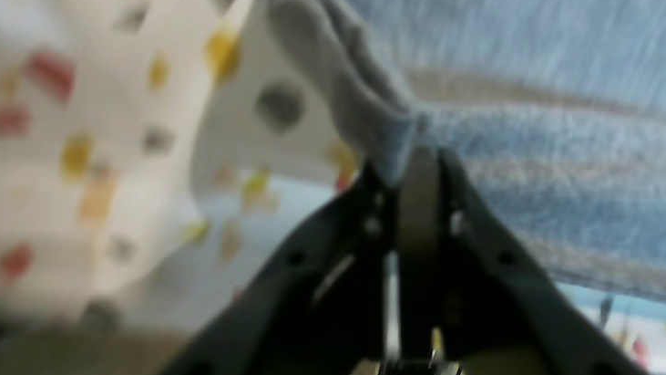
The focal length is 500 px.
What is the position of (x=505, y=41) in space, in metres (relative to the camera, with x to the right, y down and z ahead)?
(0.059, -0.050, 0.164)

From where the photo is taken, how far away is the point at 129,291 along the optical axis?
0.534 feet

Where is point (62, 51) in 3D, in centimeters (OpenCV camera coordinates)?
(-7.9, -4.0, 16.1)

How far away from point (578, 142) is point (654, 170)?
0.034m

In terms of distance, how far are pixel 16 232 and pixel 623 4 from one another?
21.2cm

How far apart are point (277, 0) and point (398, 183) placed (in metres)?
0.083

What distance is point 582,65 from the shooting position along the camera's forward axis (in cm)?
16.7

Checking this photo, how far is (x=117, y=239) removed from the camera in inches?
6.49

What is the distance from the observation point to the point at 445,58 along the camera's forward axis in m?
0.162

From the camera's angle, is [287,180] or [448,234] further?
[287,180]

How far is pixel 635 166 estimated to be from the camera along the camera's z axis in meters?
0.167

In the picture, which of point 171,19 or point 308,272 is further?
point 171,19

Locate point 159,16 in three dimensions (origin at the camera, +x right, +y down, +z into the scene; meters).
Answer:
(-0.051, -0.052, 0.163)

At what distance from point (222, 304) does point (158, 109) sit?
65 millimetres

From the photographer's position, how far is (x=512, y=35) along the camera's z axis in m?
0.164

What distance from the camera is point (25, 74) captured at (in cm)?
16.1

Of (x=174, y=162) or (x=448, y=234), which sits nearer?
(x=448, y=234)

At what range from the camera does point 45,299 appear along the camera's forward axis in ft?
0.513

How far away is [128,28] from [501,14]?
11.8cm

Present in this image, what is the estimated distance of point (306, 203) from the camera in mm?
173

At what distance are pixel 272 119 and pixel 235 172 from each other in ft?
0.071
